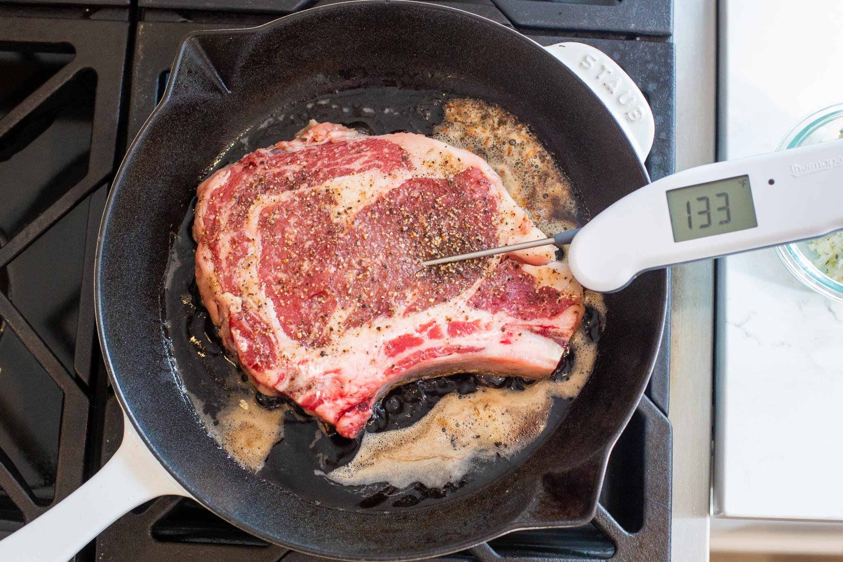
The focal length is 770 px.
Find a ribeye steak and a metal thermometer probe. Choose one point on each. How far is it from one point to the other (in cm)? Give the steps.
Ribeye steak: pixel (369, 276), depth ≈ 37.1 cm
Metal thermometer probe: pixel (522, 245), depth ≈ 36.3 cm
Difference in the image plane ≈ 7.5 cm
Depth difference = 37.1 - 36.3 = 0.8 cm
Distance = sqrt(difference in the image plane^2 + depth difference^2) = sqrt(7.5^2 + 0.8^2) = 7.5 cm
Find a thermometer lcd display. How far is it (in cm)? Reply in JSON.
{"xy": [711, 208], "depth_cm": 33.3}
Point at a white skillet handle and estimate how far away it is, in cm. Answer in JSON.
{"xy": [611, 91], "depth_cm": 39.5}
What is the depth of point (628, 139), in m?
0.38
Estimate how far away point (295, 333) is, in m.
0.37
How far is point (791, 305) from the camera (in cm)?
40.5
